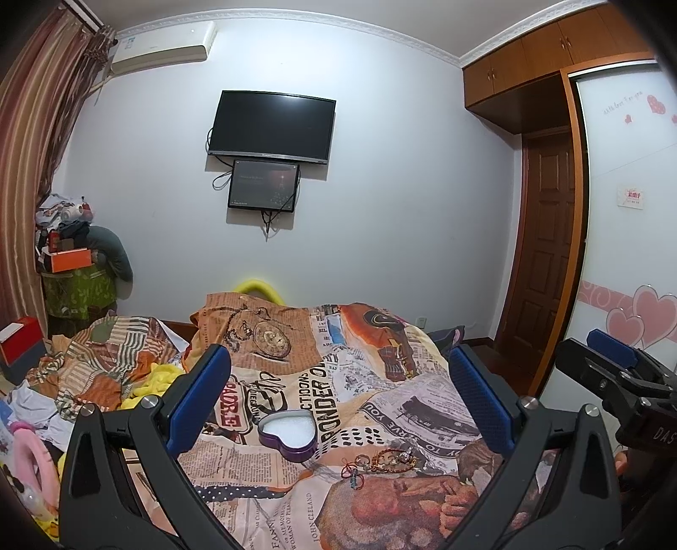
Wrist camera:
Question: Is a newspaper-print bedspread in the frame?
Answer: Yes

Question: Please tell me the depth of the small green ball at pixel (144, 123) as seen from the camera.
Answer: Not in view

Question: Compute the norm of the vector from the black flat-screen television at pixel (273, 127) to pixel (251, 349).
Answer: 1.27 meters

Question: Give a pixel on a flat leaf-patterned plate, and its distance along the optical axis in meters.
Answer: Not visible

